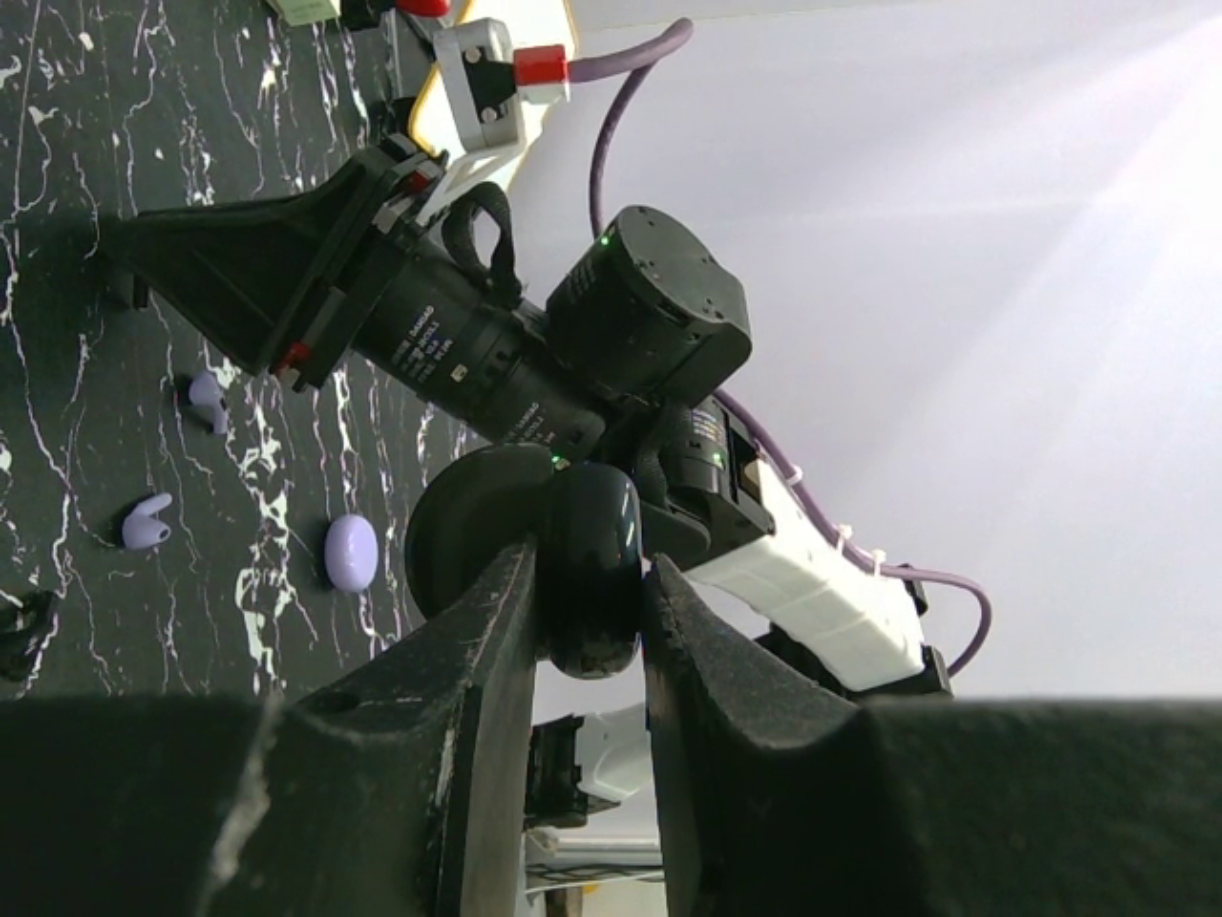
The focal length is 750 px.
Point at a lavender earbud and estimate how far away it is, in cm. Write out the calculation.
Position in the image: (146, 530)
Edge pixels: (147, 499), (147, 549)
Apparent size = 549 − 499 = 50 px
Real size ≈ 2.1 cm
Depth = focal length × real size / apparent size = 750 × 2.1 / 50 = 31.5 cm
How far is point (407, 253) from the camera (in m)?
0.268
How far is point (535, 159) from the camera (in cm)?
90.7
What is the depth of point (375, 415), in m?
0.560
